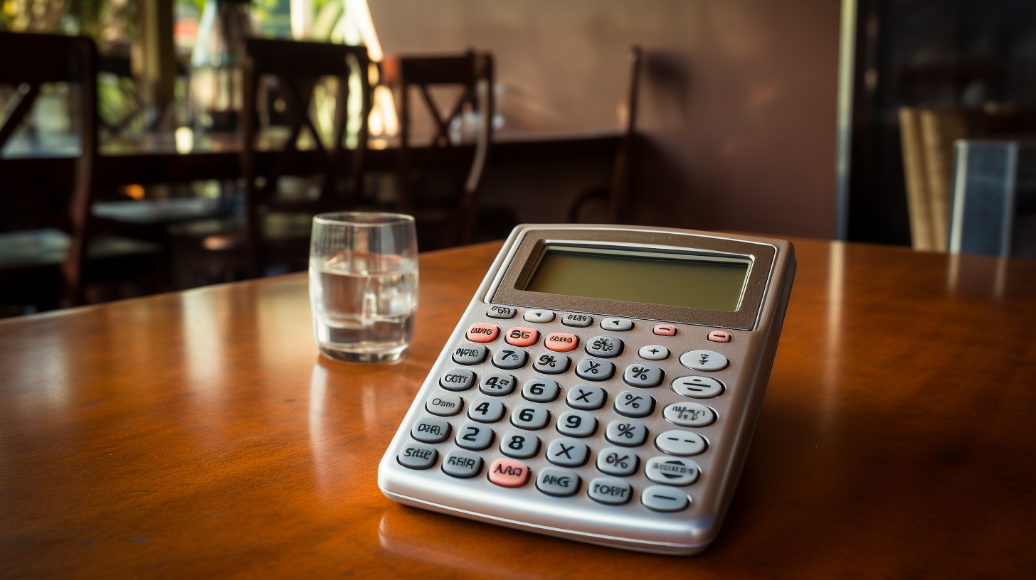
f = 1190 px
The calculator display screen at pixel (x=640, y=276): how long?
Options: 44 mm | 83 mm
83 mm
Camera distance of the calculator at pixel (x=599, y=385)?
Options: 712 mm | 245 mm | 418 mm
418 mm
Please determine how far apart the calculator at pixel (x=599, y=385) and the calculator display screen at pixel (x=640, y=276) are.
Options: 32 mm | 67 mm | 142 mm | 299 mm
67 mm
